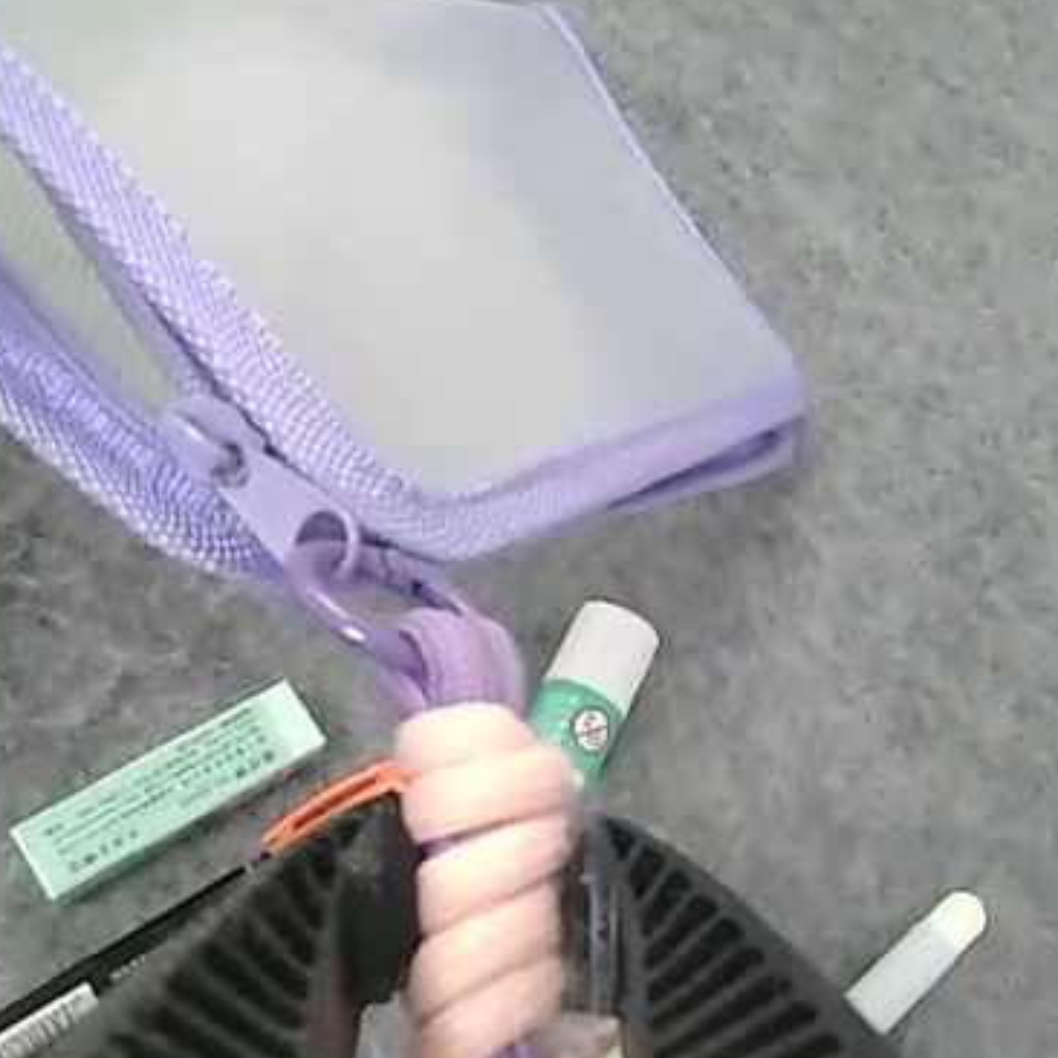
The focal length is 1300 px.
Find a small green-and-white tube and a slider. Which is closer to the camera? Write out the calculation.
Small green-and-white tube: at (585, 689), depth ≈ 28.6 cm
Slider: at (232, 461), depth ≈ 15.5 cm
Depths: 15.5 < 28.6
Answer: slider
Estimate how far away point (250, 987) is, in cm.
9.9
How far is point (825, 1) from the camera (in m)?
0.387
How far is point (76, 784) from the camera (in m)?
0.263
